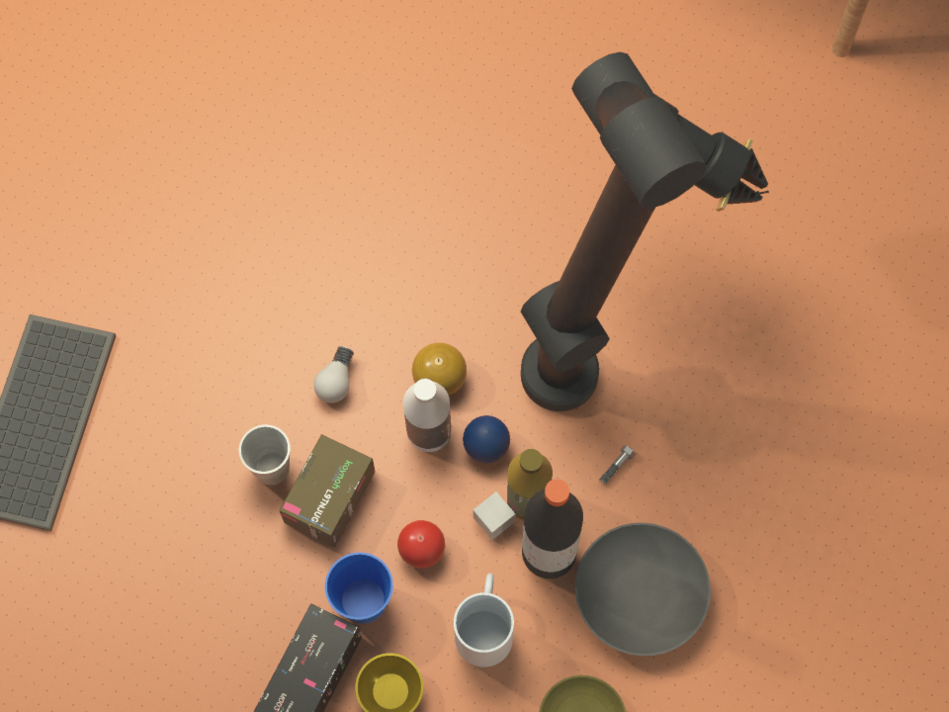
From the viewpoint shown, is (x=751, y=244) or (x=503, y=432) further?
(x=751, y=244)

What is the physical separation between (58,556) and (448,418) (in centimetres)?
57.5

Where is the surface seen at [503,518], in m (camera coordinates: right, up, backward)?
(0.040, -0.223, -2.428)

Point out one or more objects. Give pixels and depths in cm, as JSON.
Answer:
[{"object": "bottle", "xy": [527, 479], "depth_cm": 232.8}, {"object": "keyboard", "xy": [46, 415], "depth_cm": 251.2}]

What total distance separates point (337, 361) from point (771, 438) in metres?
0.63

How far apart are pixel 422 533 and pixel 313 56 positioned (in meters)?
0.80

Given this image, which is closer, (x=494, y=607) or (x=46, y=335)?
(x=494, y=607)

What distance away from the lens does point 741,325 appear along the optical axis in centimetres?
257.2

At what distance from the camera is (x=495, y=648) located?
2.31 metres

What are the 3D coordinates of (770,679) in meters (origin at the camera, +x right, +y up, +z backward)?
(0.400, -0.437, -2.390)

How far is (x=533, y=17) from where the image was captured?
2757 millimetres

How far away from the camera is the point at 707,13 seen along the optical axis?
275.7cm

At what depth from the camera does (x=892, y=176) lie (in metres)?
2.65

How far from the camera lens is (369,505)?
8.135ft

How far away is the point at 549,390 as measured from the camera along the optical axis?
8.207 ft

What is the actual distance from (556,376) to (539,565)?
0.27 meters

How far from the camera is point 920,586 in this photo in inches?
95.80
